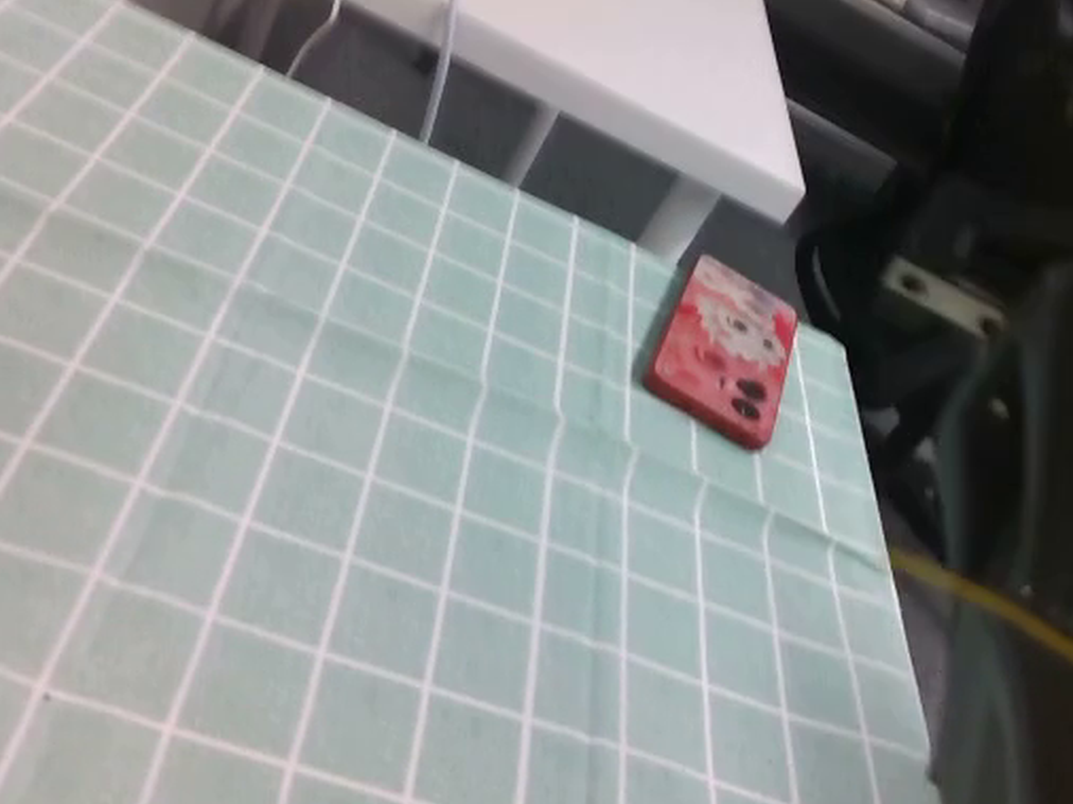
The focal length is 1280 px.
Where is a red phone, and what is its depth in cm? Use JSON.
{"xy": [724, 351], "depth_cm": 71.9}
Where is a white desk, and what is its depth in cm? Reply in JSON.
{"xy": [630, 5], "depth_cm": 110.5}
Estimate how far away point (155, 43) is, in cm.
66.5
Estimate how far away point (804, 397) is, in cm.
75.0
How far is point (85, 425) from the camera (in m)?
0.461
